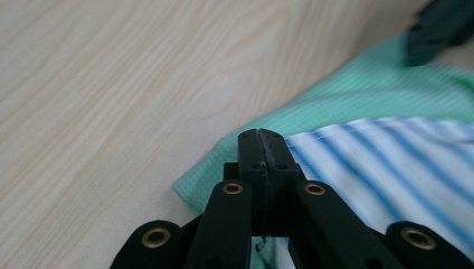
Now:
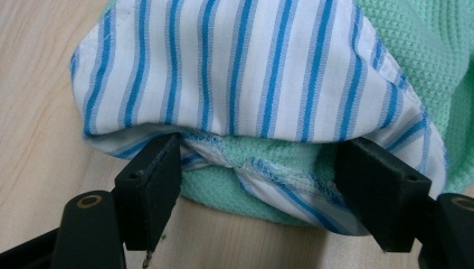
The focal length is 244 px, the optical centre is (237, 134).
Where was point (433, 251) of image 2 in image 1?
on the gripper
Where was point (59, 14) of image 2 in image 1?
[197, 67]
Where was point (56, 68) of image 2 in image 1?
[185, 104]
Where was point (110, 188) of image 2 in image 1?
[204, 206]
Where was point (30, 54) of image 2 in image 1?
[170, 90]
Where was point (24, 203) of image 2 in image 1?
[136, 199]
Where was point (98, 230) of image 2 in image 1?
on the gripper
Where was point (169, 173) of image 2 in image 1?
on the gripper
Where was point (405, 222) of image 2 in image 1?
on the gripper
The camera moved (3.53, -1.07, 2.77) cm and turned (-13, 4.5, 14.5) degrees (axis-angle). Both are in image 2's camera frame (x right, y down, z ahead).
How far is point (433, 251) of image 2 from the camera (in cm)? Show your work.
In image 1: it moves with the camera, so can't triangulate
Depth ≈ 5.8 cm
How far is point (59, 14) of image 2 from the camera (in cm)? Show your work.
In image 1: (197, 67)
Lens distortion: small
Without the rotation = (197, 67) rotated by (13, -4.5, -14.5) degrees = (148, 18)
Shift in x = 148 − 59 = 89 px
Pixels from centre = 148 − 237 = -89 px
Depth = (focal length × move right − pixels from centre × move ahead) ÷ shift = (244 × 3.53 − (-89) × 2.77) ÷ 89 = (861.32 − (-246.53)) ÷ 89 = 1107.85 ÷ 89 = 12.4 cm
